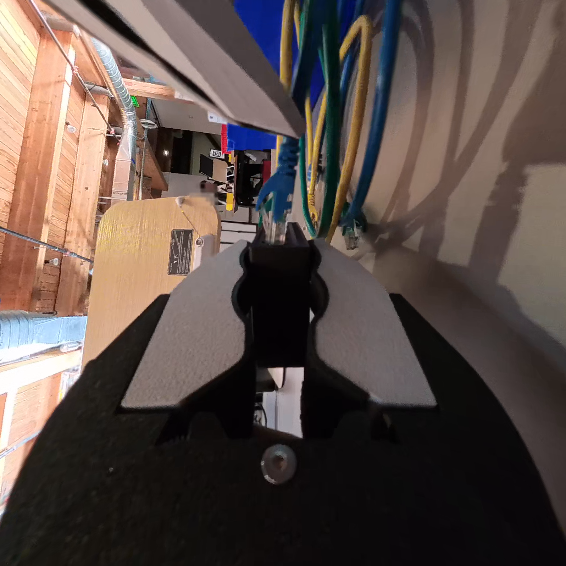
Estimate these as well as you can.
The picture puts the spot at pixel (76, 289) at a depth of 186 inches.
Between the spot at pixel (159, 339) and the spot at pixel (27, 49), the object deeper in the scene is the spot at pixel (27, 49).
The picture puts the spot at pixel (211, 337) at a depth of 3 inches.
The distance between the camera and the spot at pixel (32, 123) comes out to 144 inches.
